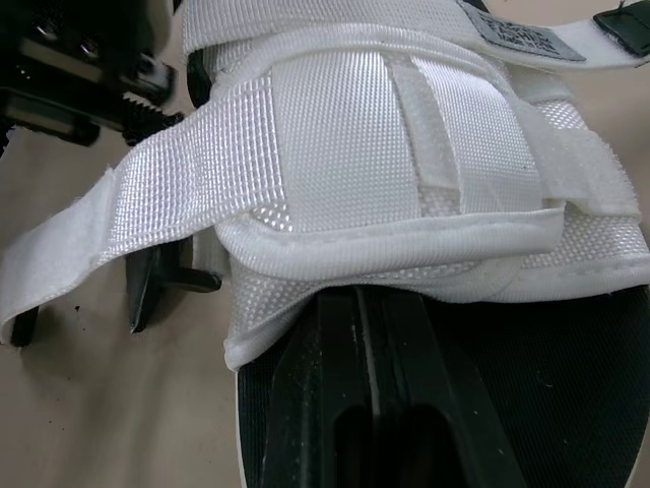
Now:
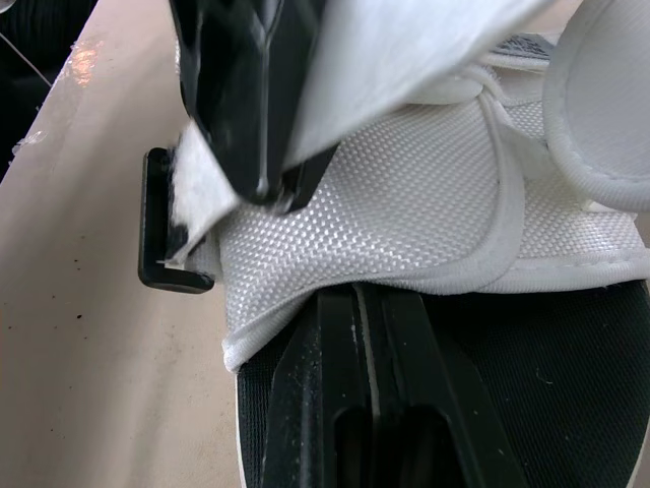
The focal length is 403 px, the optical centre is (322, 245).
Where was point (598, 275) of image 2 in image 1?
[602, 281]
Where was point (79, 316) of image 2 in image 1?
[77, 307]
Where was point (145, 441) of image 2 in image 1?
[144, 435]
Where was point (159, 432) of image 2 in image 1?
[159, 426]
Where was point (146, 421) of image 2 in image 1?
[145, 415]
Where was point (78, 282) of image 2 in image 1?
hidden
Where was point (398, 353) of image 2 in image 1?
on the gripper
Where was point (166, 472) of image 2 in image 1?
[165, 466]
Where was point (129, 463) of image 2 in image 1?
[128, 456]
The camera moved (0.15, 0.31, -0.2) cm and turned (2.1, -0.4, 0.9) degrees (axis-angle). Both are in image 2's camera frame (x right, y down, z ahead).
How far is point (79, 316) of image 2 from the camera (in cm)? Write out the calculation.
Match in image 1: (77, 307)
Lens distortion: small
Corrected for the turn = (77, 307) rotated by (-2.1, 0.4, -0.9) degrees = (80, 326)
Shift in y = 326 − 316 = 10 px
Pixels from centre = 326 − 245 = 81 px
Depth = (focal length × move down − pixels from centre × move ahead) ÷ shift = (403 × 0.31 − 81 × (-0.2)) ÷ 10 = (124.93 − (-16.2)) ÷ 10 = 141.13 ÷ 10 = 14.1 cm
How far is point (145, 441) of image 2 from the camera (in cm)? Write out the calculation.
Match in image 1: (144, 435)
Lens distortion: small
Corrected for the turn = (144, 435) rotated by (-2.1, 0.4, -0.9) degrees = (147, 456)
Shift in y = 456 − 441 = 15 px
Pixels from centre = 456 − 245 = 211 px
Depth = (focal length × move down − pixels from centre × move ahead) ÷ shift = (403 × 0.31 − 211 × (-0.2)) ÷ 15 = (124.93 − (-42.2)) ÷ 15 = 167.13 ÷ 15 = 11.1 cm
